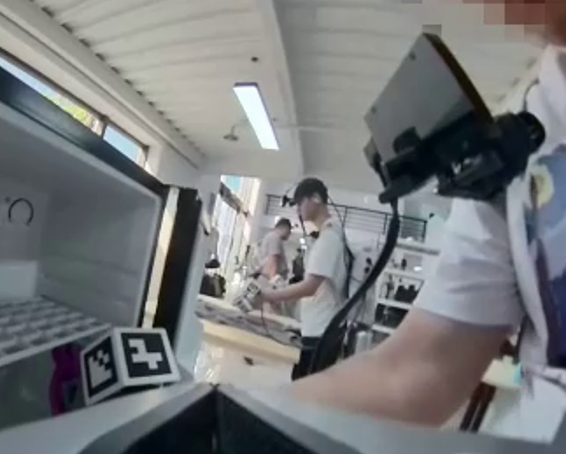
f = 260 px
> Camera distance of the tabletop @ (249, 332)? In m, please. Answer in JSON.
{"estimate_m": 1.33}
> Camera distance of point (21, 412)? In m, please. Answer in JSON.
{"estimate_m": 0.22}
> Camera distance of point (130, 65)? In m, please. Answer in JSON.
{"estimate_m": 2.03}
> Camera distance of point (342, 121)? In m, please. Answer in JSON.
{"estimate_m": 2.78}
> Camera distance of point (309, 163)? In m, please. Answer in JSON.
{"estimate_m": 3.93}
